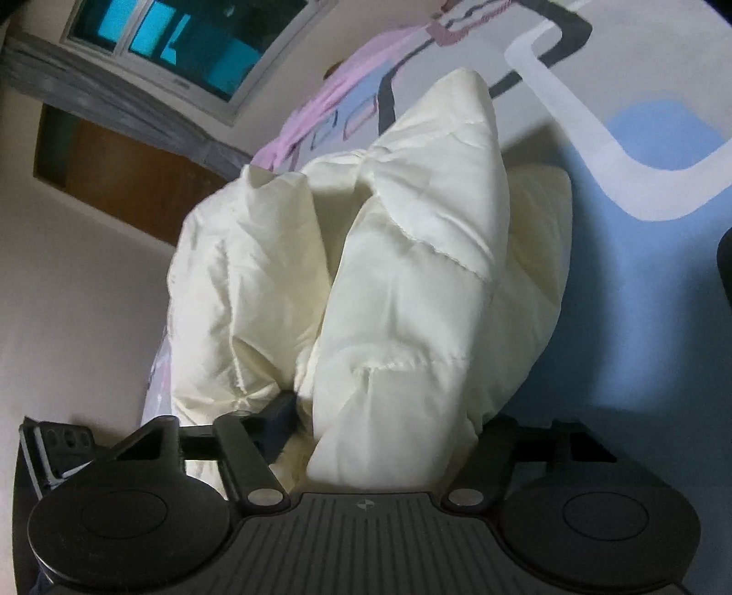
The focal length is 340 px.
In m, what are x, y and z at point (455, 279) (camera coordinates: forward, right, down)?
(0.089, 0.023, -0.009)

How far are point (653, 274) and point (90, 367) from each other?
2.626 metres

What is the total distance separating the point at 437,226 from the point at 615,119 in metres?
0.149

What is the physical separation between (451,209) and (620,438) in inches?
4.03

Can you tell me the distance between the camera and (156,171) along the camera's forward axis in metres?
1.811

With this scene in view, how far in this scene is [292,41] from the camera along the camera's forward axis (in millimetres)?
1349

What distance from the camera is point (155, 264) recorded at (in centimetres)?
234.2

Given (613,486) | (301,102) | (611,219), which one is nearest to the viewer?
(613,486)

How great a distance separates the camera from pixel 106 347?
187.1 centimetres

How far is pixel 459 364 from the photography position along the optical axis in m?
0.083

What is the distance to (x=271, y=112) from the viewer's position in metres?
1.684

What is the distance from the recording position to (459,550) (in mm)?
46

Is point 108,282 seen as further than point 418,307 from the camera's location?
Yes

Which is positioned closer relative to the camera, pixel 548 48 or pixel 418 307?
pixel 418 307

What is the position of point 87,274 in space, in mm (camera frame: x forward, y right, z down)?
(1863, -2072, -290)

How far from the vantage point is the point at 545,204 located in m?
0.119

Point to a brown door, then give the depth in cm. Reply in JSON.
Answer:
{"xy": [128, 179], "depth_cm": 180.2}

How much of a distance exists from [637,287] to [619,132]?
9.3 centimetres

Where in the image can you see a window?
[174,41]
